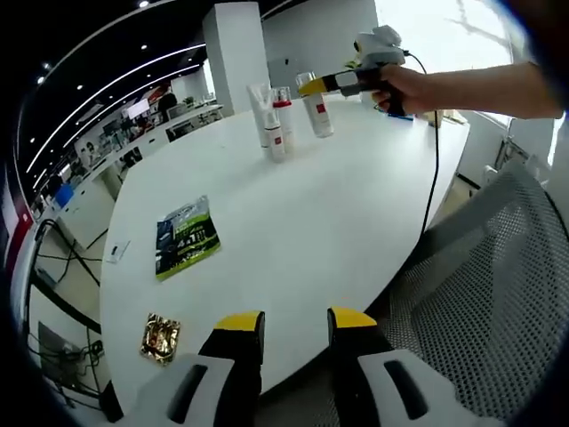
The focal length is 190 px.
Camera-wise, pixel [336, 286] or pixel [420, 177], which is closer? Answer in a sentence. Pixel [336, 286] is nearer the lens.
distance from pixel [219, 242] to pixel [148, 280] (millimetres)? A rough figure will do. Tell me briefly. About 130 mm, straight-line.
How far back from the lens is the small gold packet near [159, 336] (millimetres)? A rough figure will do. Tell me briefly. 147 mm from the camera.
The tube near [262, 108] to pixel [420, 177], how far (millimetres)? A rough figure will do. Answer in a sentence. My estimate is 351 mm.
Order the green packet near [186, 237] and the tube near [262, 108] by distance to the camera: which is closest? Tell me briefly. The green packet, by the look of it.
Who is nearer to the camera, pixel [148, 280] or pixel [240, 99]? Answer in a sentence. I'd say pixel [148, 280].
